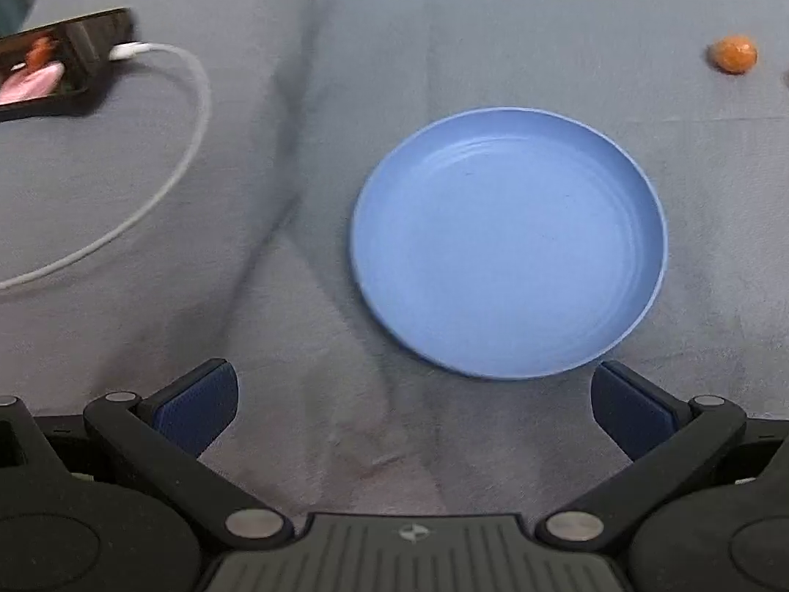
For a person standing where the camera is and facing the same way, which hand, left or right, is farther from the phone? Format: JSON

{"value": "right"}

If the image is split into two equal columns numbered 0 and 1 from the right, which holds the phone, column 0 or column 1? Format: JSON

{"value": "column 1"}

